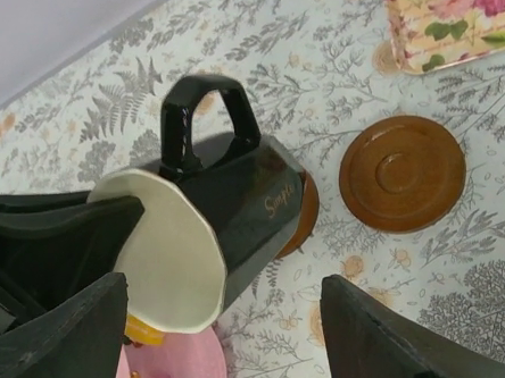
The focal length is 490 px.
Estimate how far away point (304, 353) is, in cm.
46.3
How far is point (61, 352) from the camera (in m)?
0.091
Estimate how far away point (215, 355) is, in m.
0.493
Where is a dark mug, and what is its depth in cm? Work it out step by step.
Location: (218, 191)
Opposite edges: (146, 163), (261, 269)
Size in pixels = √((261 − 146)² + (269 − 163)²) = 156 px
Actual size ≈ 7.4 cm
Distance = focal length × actual size ÷ size in pixels = 490 × 7.4 ÷ 156 = 23.2 cm
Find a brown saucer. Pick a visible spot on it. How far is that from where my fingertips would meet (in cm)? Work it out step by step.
Where the fingertips would meet: at (222, 283), depth ≈ 14.9 cm
Brown saucer: at (403, 162), depth ≈ 44.3 cm
Forward = object depth − fingertip depth = 44.3 − 14.9 = 29.4 cm
Right of the fingertips ≈ 16.1 cm
Down from the fingertips ≈ -7.2 cm
Distance = √(forward² + right² + down²) = √(29.4² + 16.1² + (-7.2)²) = 34.3 cm
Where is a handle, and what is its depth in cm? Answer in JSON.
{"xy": [195, 85], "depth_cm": 20.1}
